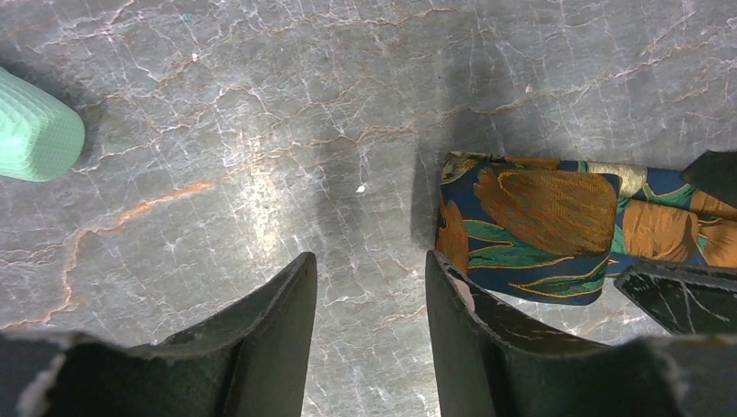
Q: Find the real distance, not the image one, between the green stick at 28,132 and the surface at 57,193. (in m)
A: 0.054 meters.
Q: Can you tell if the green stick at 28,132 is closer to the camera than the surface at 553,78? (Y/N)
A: Y.
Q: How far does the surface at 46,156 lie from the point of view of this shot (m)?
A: 0.172 meters.
